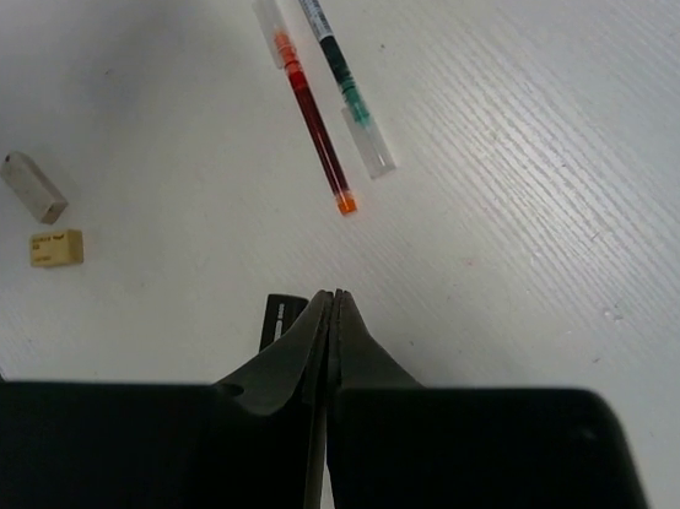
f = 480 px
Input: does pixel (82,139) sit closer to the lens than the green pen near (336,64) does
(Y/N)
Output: N.
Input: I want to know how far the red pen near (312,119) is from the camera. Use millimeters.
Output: The red pen near (312,119) sits about 271 millimeters away.
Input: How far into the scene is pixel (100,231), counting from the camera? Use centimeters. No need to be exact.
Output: It's roughly 32 centimeters from the lens.
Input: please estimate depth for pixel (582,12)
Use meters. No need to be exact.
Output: Estimated at 0.23 meters.
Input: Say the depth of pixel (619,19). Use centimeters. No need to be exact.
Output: 23 centimeters from the camera.
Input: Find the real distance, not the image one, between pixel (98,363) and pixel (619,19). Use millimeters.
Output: Approximately 364 millimeters.
